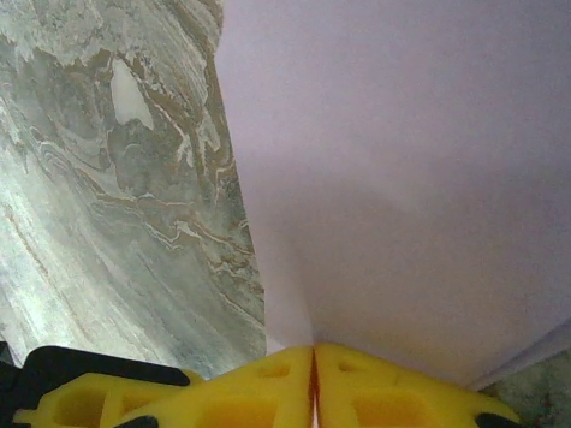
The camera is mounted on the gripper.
Q1. Is the separation between the spot at <23, 171> and the camera under 40 cm?
A1. yes

Q2. Is the separation between the spot at <411, 217> and the camera under 3 cm?
A2. no

Q3. Is the separation between the spot at <387, 15> and the camera under 8 cm?
A3. yes

Q4. Is the separation between the spot at <432, 129> and the camera under 4 cm?
A4. no

Q5. Is the separation between the spot at <374, 186> and the camera under 4 cm?
A5. no

Q6. Is the separation between the spot at <320, 72> and the camera under 3 cm?
A6. no

Q7. Quick one: depth of the spot at <208, 114>, in centimeters?
A7. 9.7 cm

